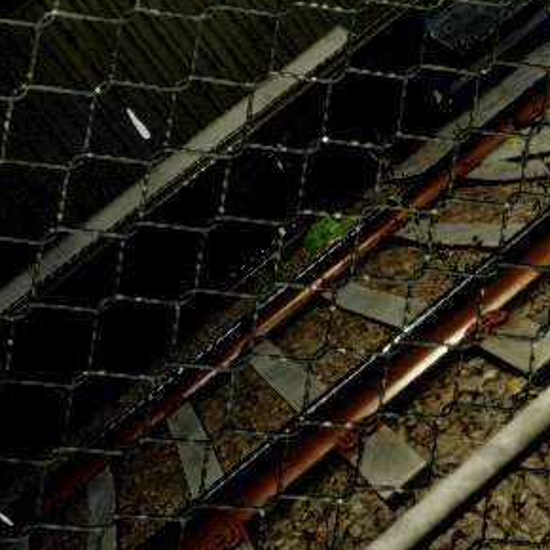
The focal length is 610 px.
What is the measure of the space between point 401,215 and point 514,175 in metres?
0.91

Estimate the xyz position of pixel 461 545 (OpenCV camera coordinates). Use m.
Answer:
(0.61, 0.92, 2.35)

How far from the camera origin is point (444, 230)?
15.3 ft

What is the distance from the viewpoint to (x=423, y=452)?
277cm

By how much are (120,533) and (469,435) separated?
225 centimetres

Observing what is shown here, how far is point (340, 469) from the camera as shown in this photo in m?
2.98

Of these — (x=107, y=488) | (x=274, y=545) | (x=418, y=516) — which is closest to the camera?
(x=418, y=516)

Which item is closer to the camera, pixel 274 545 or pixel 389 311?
pixel 274 545

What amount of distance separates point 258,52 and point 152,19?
1307mm

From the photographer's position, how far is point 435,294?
3993mm

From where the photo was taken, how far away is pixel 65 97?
646 centimetres

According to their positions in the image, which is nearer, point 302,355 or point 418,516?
point 418,516

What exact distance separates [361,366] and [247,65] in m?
4.97

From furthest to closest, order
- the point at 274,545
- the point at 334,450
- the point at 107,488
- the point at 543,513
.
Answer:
the point at 107,488 → the point at 334,450 → the point at 274,545 → the point at 543,513

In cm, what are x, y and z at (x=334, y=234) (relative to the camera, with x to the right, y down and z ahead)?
(44, -35, 501)

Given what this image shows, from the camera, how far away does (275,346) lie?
4975 mm

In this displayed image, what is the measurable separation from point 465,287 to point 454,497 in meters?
2.40

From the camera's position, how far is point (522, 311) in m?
3.17

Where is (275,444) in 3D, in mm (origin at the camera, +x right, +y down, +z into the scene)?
(-20, 771, 2938)

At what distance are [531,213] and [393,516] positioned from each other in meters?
2.29

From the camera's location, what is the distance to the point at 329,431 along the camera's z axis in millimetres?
3004

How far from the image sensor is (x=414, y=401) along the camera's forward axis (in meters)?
3.10

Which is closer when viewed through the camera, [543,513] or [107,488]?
[543,513]
